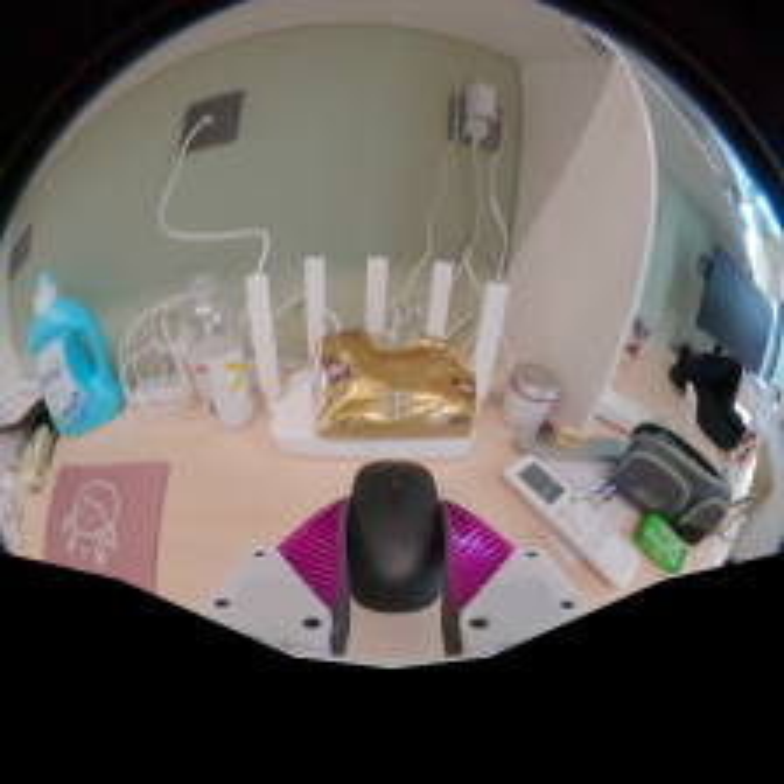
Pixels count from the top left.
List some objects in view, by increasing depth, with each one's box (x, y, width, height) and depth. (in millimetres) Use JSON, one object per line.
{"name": "white remote control", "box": [504, 455, 136, 133], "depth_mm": 266}
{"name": "clear plastic bottle", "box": [182, 273, 74, 157], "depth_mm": 288}
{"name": "gold foil package", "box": [315, 329, 161, 109], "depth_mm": 295}
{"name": "white wifi router", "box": [248, 256, 260, 202], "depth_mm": 324}
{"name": "white jar", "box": [500, 364, 60, 74], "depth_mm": 341}
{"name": "white power adapter", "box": [130, 378, 62, 32], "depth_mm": 351}

